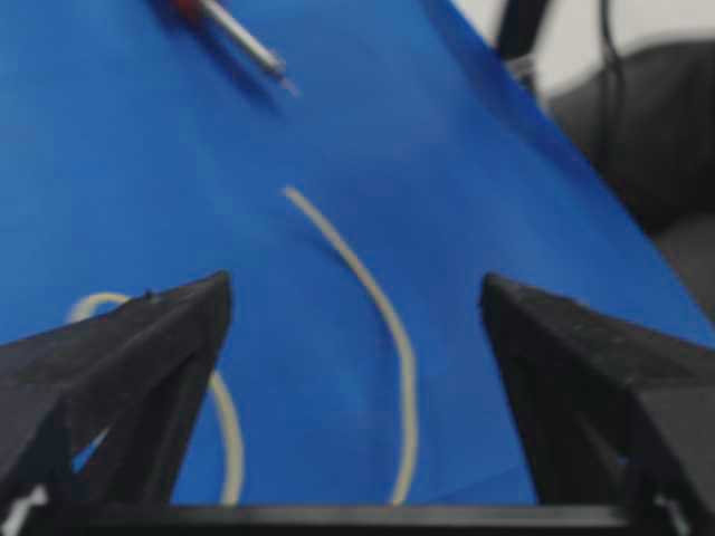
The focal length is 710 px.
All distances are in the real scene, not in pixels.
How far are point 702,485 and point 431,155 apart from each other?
313mm

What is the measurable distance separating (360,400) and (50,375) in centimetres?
22.1

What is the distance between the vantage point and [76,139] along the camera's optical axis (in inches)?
14.31

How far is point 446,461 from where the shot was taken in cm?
28.8

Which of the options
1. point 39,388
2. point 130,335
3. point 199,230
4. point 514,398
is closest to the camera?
point 39,388

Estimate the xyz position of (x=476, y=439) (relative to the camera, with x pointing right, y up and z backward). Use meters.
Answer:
(0.054, -0.073, -0.294)

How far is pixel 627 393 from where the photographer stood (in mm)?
85

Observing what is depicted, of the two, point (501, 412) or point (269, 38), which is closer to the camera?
point (501, 412)

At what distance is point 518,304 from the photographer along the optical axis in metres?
0.129

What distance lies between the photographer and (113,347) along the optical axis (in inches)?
3.84

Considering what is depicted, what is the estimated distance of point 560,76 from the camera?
1050 mm

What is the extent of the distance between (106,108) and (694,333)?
0.313 metres

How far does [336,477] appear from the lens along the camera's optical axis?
0.281 metres

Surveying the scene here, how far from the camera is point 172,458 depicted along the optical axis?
0.126 metres

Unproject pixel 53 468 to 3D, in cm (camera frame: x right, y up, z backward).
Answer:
(-3.2, -2.3, -7.8)

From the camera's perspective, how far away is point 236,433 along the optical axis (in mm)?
281

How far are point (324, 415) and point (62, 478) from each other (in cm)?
21.8

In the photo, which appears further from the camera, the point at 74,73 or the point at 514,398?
the point at 74,73

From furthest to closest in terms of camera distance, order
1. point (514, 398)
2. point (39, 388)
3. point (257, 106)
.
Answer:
point (257, 106), point (514, 398), point (39, 388)

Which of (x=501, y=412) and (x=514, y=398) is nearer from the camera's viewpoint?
(x=514, y=398)

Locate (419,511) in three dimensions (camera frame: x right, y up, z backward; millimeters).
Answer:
(8, -26, -75)

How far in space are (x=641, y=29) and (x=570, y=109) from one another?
715 mm
